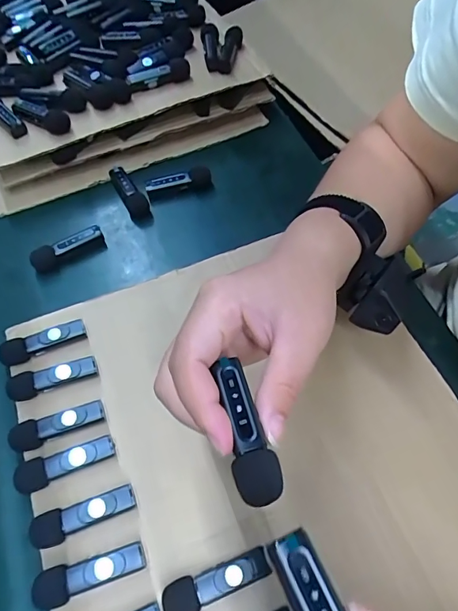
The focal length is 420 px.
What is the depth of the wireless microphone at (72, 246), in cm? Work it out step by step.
Opposite edges: (31, 265), (103, 235)
Actual span parallel to the image plane ≈ 7.0 cm
Span in the image = √((103 − 31)² + (265 − 235)²) = 78 px
Distance from the camera = focal length × actual span ÷ span in the image = 420 × 7.0 ÷ 78 = 37.7 cm
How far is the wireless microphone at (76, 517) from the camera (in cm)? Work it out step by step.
Opposite edges: (29, 536), (135, 499)
Actual span parallel to the image plane ≈ 7.1 cm
Span in the image = √((135 − 29)² + (536 − 499)²) = 112 px
Distance from the camera = focal length × actual span ÷ span in the image = 420 × 7.1 ÷ 112 = 26.6 cm
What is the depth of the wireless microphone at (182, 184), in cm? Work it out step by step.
Opposite edges: (145, 192), (211, 175)
Actual span parallel to the image plane ≈ 6.7 cm
Span in the image = √((211 − 145)² + (192 − 175)²) = 68 px
Distance from the camera = focal length × actual span ÷ span in the image = 420 × 6.7 ÷ 68 = 41.4 cm
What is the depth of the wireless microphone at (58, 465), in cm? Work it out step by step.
Opposite edges: (14, 483), (113, 442)
Actual span parallel to the image plane ≈ 7.2 cm
Span in the image = √((113 − 14)² + (483 − 442)²) = 107 px
Distance from the camera = focal length × actual span ÷ span in the image = 420 × 7.2 ÷ 107 = 28.3 cm
